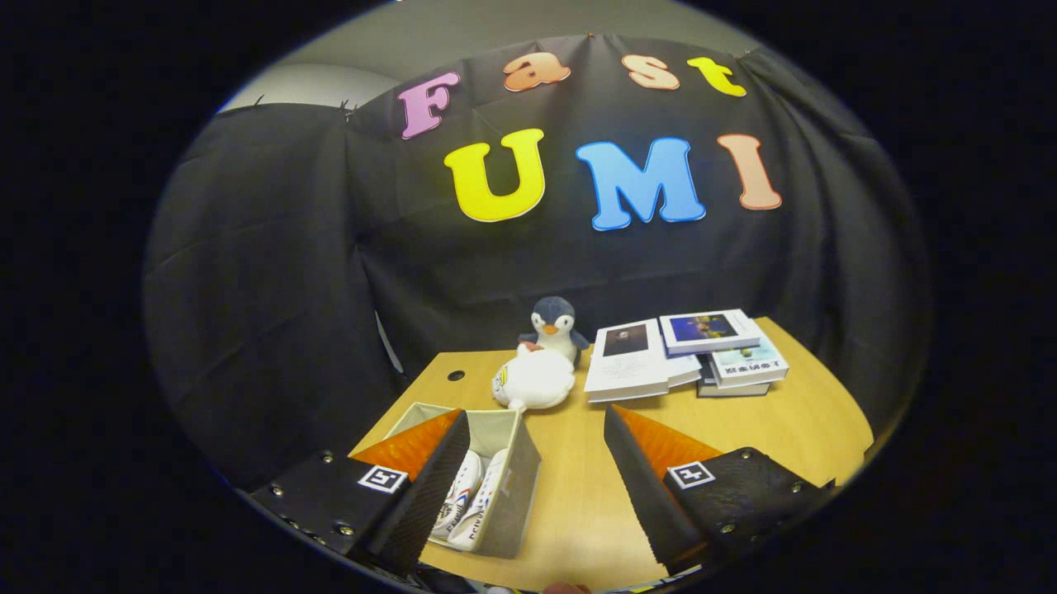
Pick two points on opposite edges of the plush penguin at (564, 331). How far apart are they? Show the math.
Real span: about 15.9 cm
Opposite edges: (532, 315), (588, 343)
Span in the image = sqrt((588 - 532)^2 + (343 - 315)^2) = 63 px
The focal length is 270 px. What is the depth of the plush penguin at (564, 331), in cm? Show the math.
Depth = focal length * real span / span in the image = 270 * 15.9 / 63 = 68.1 cm
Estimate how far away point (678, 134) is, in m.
0.59
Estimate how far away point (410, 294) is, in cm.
96.9
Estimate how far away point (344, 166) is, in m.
0.79
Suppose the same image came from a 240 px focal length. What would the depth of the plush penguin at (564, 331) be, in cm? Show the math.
Depth = focal length * real span / span in the image = 240 * 15.9 / 63 = 60.6 cm
